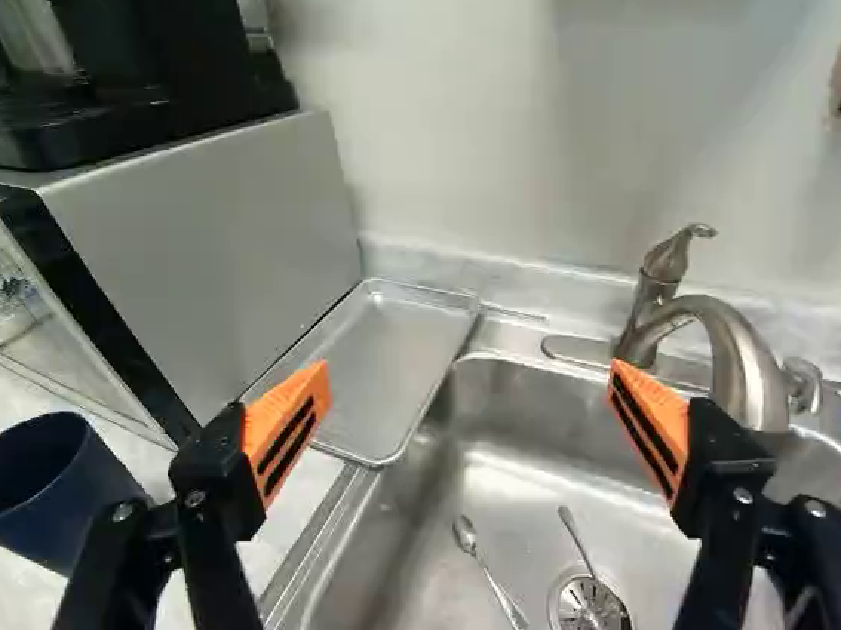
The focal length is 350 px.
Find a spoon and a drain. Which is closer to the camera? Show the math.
Spoon: at (463, 532), depth ~ 53.3 cm
Drain: at (582, 604), depth ~ 47.9 cm
Compare the depths: 47.9 < 53.3
Closer: drain
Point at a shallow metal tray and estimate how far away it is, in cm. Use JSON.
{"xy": [390, 340], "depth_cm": 58.8}
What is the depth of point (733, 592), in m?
0.08
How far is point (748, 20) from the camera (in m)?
0.37
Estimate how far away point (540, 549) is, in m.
0.53
